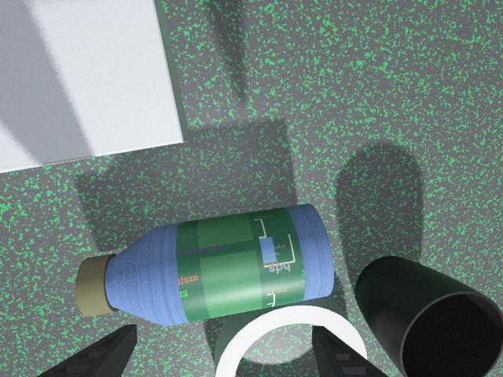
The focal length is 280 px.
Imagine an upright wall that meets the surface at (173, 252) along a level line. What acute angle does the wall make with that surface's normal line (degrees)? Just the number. 45
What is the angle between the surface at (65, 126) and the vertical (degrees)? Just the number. 90
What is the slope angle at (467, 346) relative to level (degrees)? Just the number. 88
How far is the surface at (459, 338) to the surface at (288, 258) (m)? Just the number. 0.131
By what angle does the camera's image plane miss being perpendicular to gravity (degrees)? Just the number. 13
